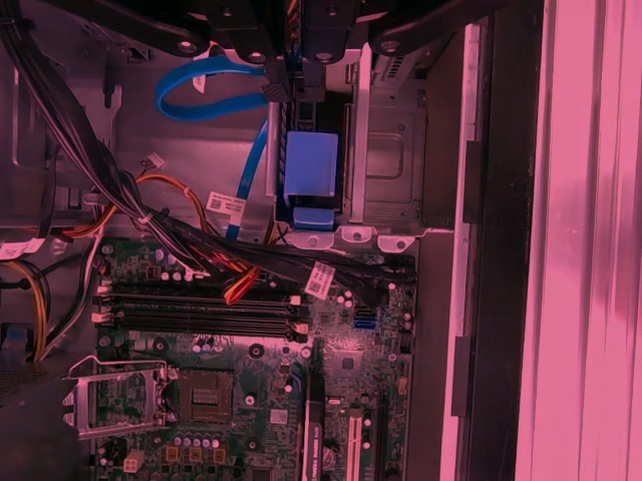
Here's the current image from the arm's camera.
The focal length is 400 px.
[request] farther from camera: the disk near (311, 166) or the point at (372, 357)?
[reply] The point at (372, 357).
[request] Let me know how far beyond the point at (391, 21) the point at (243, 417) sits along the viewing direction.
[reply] 0.21 metres.
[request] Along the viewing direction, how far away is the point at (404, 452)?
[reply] 0.31 metres.
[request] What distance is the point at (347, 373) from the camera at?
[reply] 0.31 metres.
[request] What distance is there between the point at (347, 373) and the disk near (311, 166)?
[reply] 0.20 metres.
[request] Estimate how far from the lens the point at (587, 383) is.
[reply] 0.33 metres.
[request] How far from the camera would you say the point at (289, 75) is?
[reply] 0.14 metres.
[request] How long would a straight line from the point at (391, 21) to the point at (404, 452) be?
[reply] 0.31 metres.
